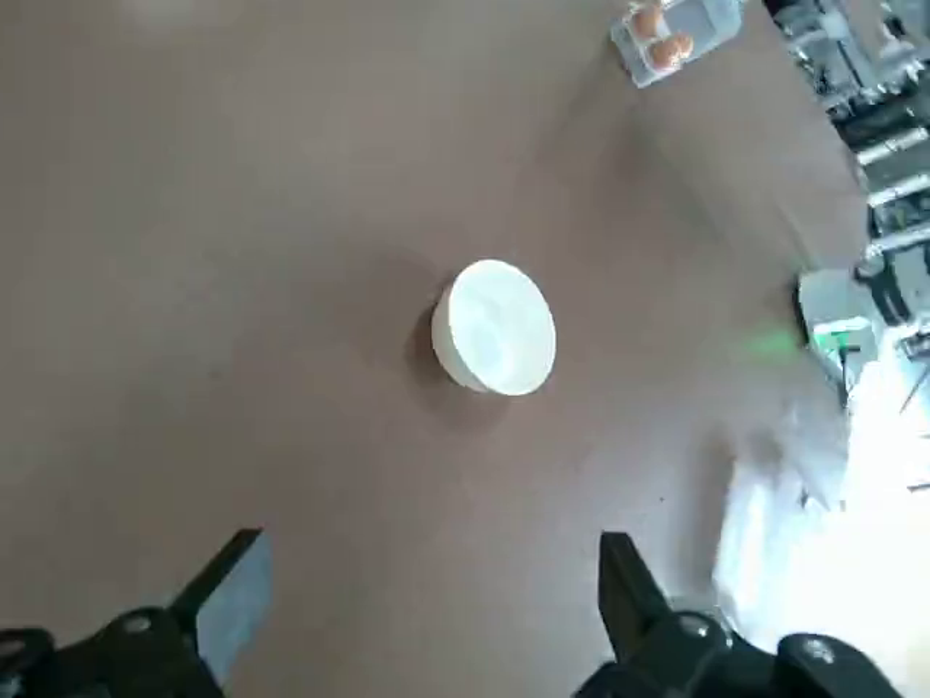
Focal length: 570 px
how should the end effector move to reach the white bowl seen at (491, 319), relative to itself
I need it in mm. Right: 25 mm, up: 38 mm, forward: 386 mm
